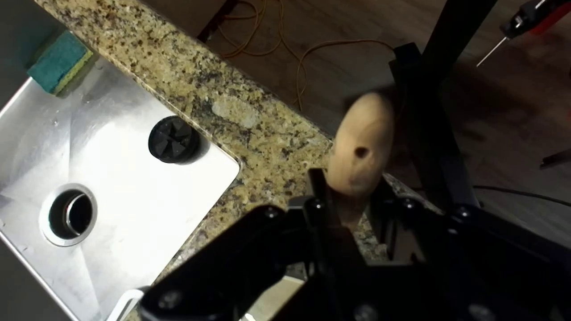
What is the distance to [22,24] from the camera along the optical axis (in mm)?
579

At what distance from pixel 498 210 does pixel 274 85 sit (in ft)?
3.023

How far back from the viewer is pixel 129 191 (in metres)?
0.582

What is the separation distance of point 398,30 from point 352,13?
0.635 ft

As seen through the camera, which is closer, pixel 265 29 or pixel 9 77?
pixel 9 77

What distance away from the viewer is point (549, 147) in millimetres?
1103

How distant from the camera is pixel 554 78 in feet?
3.732

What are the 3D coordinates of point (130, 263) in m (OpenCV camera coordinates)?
(-0.267, 0.174, 0.556)

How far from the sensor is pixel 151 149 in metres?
0.551

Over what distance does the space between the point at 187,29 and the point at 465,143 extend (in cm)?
110.1

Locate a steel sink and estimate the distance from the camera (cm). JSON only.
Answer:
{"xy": [116, 179], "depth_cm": 59.1}

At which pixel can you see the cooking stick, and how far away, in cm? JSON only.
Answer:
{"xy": [362, 143], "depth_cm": 13.0}

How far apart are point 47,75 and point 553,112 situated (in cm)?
145.0

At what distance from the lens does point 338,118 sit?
1253 mm

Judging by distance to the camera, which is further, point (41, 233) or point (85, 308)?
point (41, 233)

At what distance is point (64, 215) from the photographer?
0.602m

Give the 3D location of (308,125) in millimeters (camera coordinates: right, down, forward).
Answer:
(24, -42, 381)

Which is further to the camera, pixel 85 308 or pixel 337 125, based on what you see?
pixel 337 125

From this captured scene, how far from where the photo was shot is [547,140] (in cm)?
110.8
